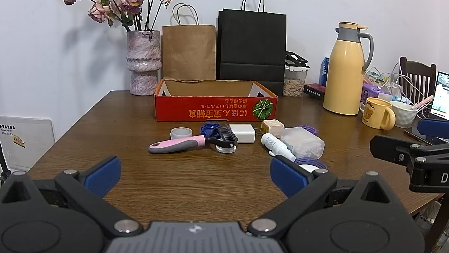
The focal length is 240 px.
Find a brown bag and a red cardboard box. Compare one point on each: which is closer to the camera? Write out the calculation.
Brown bag: pixel (189, 46), depth ≈ 86.5 cm
Red cardboard box: pixel (210, 100), depth ≈ 59.7 cm
Compare the depths: 59.7 < 86.5
Answer: red cardboard box
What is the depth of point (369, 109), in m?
0.57
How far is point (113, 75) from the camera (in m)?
0.94
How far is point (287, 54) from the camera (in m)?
0.87
